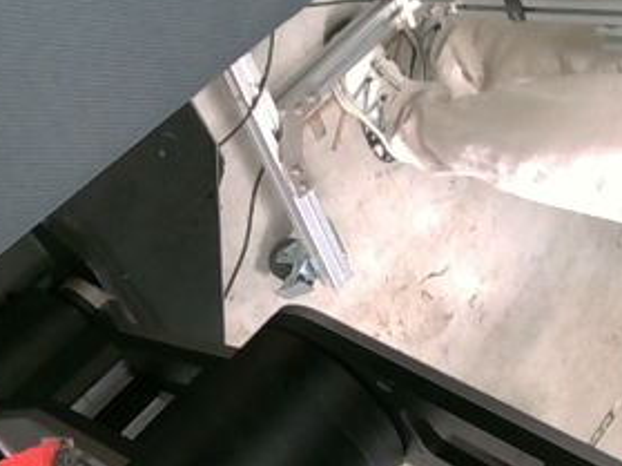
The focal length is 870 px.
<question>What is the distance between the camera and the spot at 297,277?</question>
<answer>about 1.367 metres</answer>
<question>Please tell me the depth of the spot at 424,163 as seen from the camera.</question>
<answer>about 1.428 metres</answer>
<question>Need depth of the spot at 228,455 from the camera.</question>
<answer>about 0.477 metres</answer>
